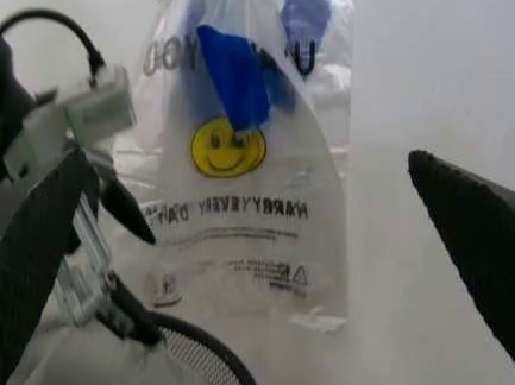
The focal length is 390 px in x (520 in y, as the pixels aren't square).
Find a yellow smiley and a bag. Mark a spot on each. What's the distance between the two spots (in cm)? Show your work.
Yellow smiley: at (224, 153), depth ~ 47.9 cm
Bag: at (242, 204), depth ~ 49.5 cm
Difference across the image ~ 5.5 cm
Depth difference = 49.5 - 47.9 = 1.6 cm
Distance = sqrt(difference across the image**2 + depth difference**2) = sqrt(5.5**2 + 1.6**2) = 5.7 cm
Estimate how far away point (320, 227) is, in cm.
45.4
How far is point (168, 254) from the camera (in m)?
0.43
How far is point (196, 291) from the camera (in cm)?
49.2
